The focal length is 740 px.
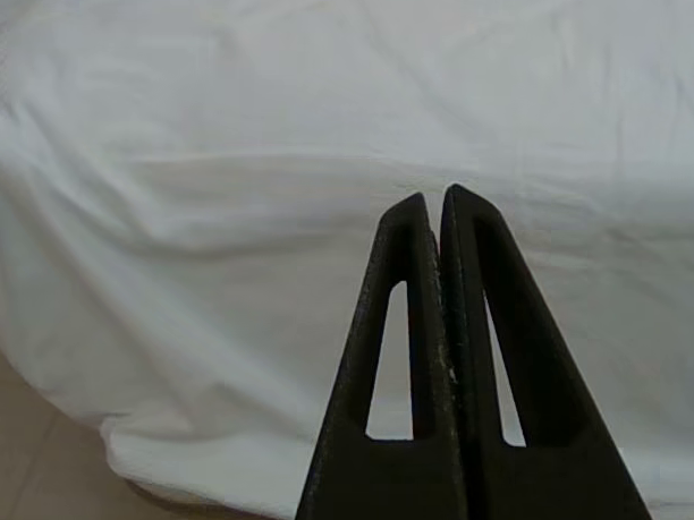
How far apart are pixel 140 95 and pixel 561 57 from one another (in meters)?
0.244

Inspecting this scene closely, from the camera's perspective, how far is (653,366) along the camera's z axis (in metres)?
0.441

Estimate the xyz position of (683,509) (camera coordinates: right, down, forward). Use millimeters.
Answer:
(217, 161, 470)

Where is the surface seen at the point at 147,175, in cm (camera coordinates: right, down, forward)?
(-11.1, -4.8, 41.3)

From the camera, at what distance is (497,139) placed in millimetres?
388

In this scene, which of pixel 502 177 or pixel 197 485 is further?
pixel 197 485

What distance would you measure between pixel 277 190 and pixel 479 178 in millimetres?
109

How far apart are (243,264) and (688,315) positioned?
258mm

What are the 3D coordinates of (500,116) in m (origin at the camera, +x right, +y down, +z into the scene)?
(0.083, -0.078, 0.395)

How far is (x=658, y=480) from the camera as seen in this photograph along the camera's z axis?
478 mm

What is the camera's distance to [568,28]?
445 mm

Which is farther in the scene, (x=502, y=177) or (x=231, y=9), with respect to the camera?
(x=231, y=9)

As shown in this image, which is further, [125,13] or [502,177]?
[125,13]

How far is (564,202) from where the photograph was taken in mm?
383

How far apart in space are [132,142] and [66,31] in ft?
0.335

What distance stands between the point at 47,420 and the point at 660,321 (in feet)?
2.531

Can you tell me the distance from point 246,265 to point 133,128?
10.0 cm

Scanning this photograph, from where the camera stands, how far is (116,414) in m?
0.516

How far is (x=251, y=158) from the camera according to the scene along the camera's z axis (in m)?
0.402

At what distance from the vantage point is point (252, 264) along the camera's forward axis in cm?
42.8

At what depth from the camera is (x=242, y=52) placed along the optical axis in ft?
1.422
